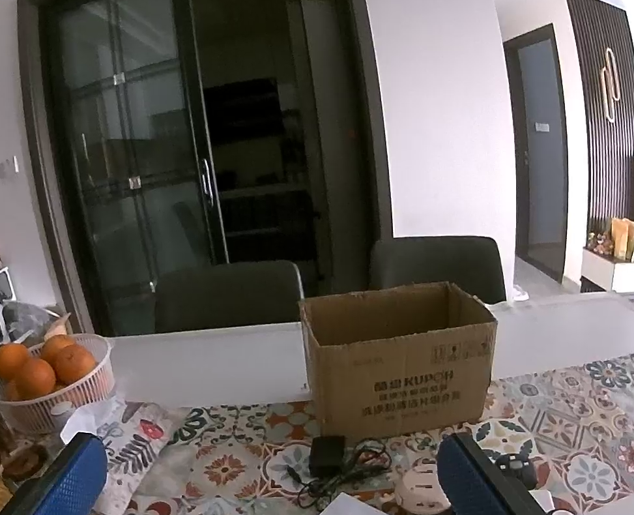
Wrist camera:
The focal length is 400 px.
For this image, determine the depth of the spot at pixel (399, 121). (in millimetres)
1555 millimetres
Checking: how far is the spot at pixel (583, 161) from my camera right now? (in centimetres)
244.2 centimetres
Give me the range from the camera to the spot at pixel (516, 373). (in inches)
23.3 inches
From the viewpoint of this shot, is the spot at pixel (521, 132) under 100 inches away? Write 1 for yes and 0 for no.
0
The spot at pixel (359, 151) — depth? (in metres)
1.791 metres
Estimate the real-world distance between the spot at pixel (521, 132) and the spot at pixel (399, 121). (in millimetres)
2758 millimetres
